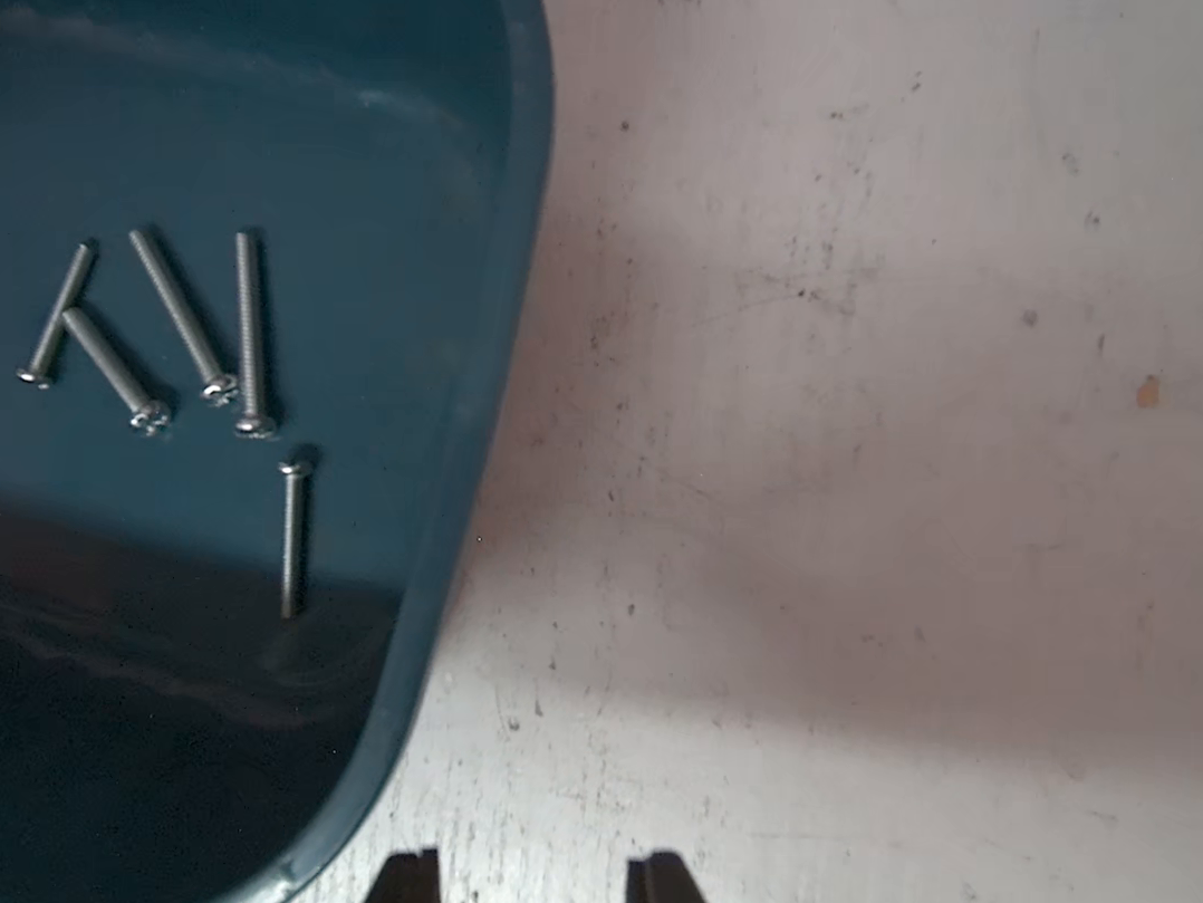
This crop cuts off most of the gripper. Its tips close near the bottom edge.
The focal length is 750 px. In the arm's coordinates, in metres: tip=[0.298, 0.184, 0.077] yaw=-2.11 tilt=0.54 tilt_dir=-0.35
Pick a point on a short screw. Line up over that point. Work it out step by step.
Short screw: at (37, 376)
Where the gripper would land: (598, 744)
Error right in the image ≈ -0.131 m
Error up in the image ≈ 0.077 m
Image right, in the arm's axes = (cos(yaw), sin(yaw)) = (cos(-2.11), sin(-2.11)) = (-0.513, -0.858)
Image up, in the arm's axes = (-sin(yaw), cos(yaw)) = (0.858, -0.513)
Move = error right · image right + error up · image up = -0.131 · (-0.513, -0.858) + 0.077 · (0.858, -0.513) = (0.133, 0.073) m
New position = tip + move = (0.298, 0.184) + (0.133, 0.073) = (0.431, 0.257) m
Distance to move = √(0.133² + 0.073²) = 0.152 m
Lined up to begin with (within 0.02 m)? 0.152 ≥ 0.02, so no
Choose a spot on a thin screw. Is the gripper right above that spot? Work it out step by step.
Thin screw: at (148, 413)
Where the gripper would land: (598, 744)
Error right in the image ≈ -0.102 m
Error up in the image ≈ 0.068 m
Image right, in the arm's axes = (cos(yaw), sin(yaw)) = (cos(-2.11), sin(-2.11)) = (-0.513, -0.858)
Image up, in the arm's axes = (-sin(yaw), cos(yaw)) = (0.858, -0.513)
Move = error right · image right + error up · image up = -0.102 · (-0.513, -0.858) + 0.068 · (0.858, -0.513) = (0.111, 0.053) m
New position = tip + move = (0.298, 0.184) + (0.111, 0.053) = (0.409, 0.237) m
Distance to move = √(0.111² + 0.053²) = 0.123 m
Lined up (within 0.02 m)? 0.123 ≥ 0.02, so no
